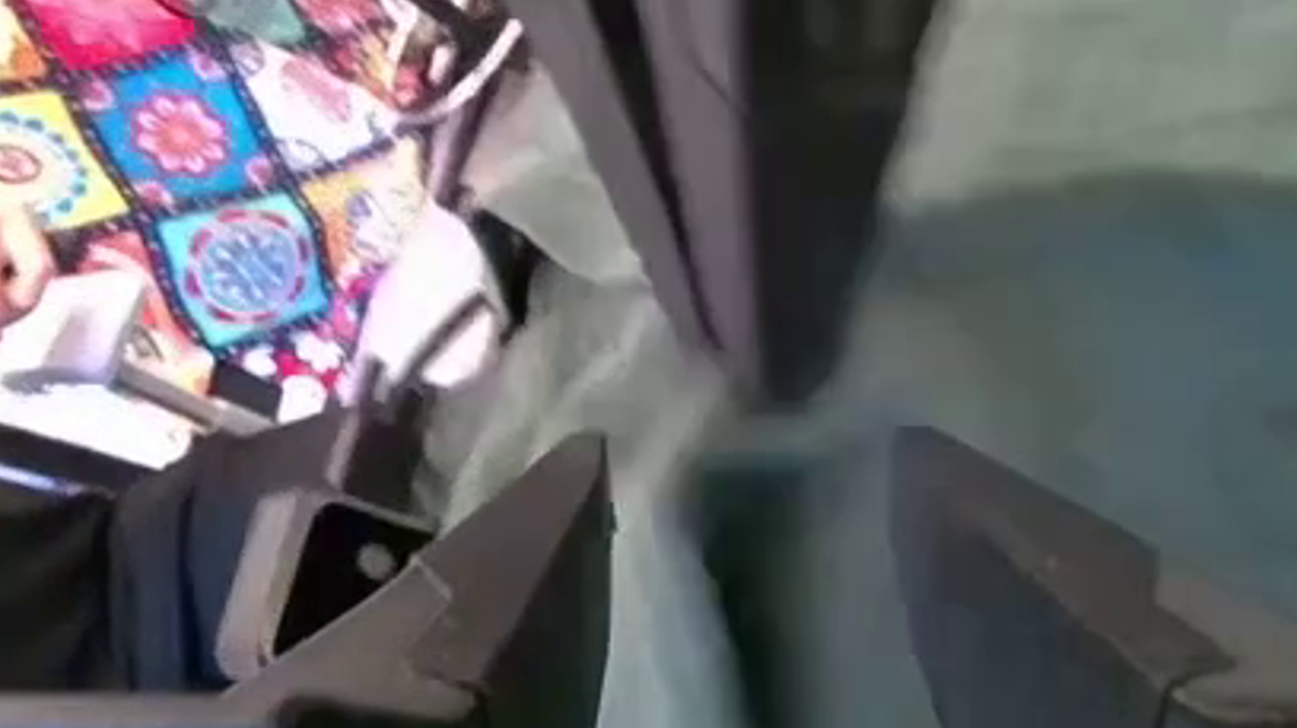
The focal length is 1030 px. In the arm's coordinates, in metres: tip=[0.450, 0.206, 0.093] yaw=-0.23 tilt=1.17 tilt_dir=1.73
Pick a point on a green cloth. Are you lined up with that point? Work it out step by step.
Green cloth: pixel (1269, 290)
Going straight down, the gripper lands at: (1076, 675)
Gap right in the image ≈ 0.046 m
Gap up in the image ≈ 0.049 m
Image right, in the arm's axes = (cos(yaw), sin(yaw)) = (cos(-0.23), sin(-0.23)) = (0.974, -0.228)
Image up, in the arm's axes = (-sin(yaw), cos(yaw)) = (0.228, 0.974)
Move = gap right × image right + gap up × image up = 0.046 × (0.974, -0.228) + 0.049 × (0.228, 0.974) = (0.056, 0.037) m
Goal = tip + move = (0.450, 0.206) + (0.056, 0.037) = (0.506, 0.243) m
Distance to move = √(0.056² + 0.037²) = 0.067 m
Lined up (within 0.02 m)? 0.067 ≥ 0.02, so no
